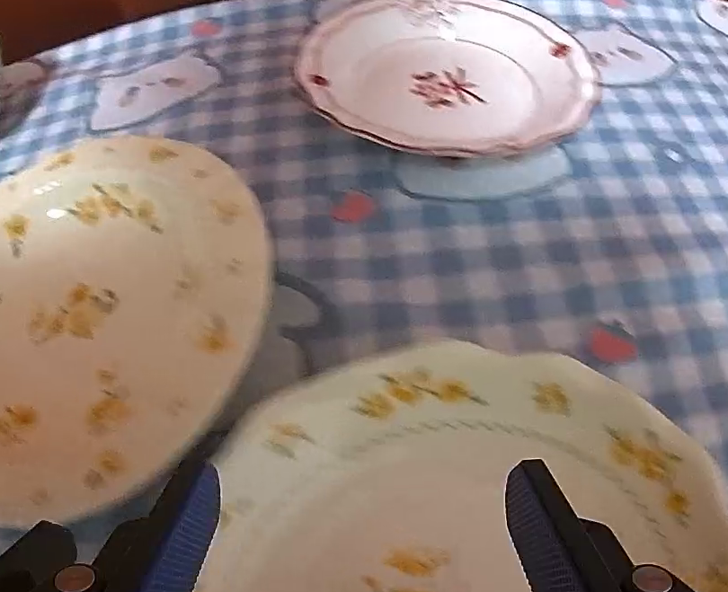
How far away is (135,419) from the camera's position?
0.191 m

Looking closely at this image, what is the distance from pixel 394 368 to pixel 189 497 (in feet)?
0.348

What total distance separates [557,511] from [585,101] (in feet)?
0.827

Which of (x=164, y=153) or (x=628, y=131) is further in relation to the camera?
(x=628, y=131)

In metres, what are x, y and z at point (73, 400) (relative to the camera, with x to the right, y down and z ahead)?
(-0.131, 0.045, 0.221)

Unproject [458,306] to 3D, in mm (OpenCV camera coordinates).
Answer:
(43, 5, 248)

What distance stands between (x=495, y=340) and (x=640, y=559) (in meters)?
0.112

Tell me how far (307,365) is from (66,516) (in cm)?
11.8

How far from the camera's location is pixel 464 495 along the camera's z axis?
0.627 ft

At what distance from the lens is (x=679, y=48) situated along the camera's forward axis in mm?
370

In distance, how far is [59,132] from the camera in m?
0.344

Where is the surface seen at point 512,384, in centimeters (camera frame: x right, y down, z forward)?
(5.4, 3.1, 19.2)

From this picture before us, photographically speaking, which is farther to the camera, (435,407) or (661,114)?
(661,114)

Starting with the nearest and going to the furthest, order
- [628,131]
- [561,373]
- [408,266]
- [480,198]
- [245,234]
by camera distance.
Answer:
[561,373]
[245,234]
[408,266]
[480,198]
[628,131]

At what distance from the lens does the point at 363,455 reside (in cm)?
19.4

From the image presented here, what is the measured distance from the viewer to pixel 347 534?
7.30 inches

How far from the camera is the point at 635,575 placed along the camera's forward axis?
0.069 meters

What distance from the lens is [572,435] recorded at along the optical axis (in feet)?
0.618

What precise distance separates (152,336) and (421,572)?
15.1cm

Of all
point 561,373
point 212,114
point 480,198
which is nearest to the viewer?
point 561,373

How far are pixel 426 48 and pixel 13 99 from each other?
0.340 metres

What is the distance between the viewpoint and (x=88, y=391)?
0.732ft

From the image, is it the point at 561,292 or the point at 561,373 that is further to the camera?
the point at 561,292
